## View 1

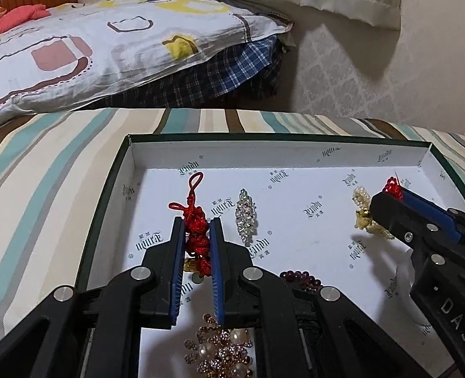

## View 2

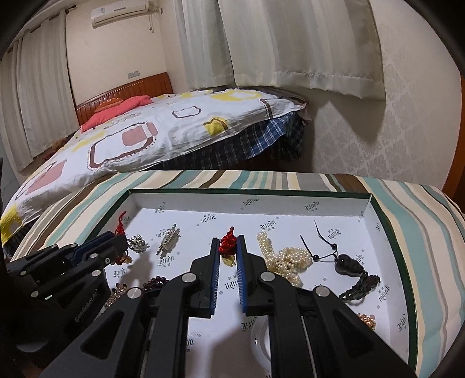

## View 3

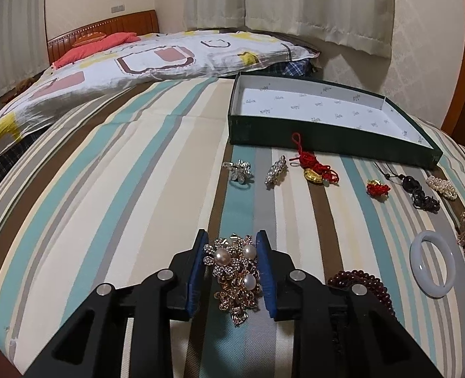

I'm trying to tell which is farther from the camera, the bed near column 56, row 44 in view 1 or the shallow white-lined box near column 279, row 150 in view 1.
the bed

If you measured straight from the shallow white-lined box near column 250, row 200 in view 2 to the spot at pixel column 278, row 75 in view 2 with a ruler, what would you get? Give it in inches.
27.6 inches

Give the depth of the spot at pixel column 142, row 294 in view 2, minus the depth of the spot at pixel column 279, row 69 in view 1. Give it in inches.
-31.8 inches

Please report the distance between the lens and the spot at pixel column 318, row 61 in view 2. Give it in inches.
19.0 inches

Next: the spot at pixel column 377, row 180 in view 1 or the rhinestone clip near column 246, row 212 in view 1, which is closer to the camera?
the rhinestone clip near column 246, row 212 in view 1

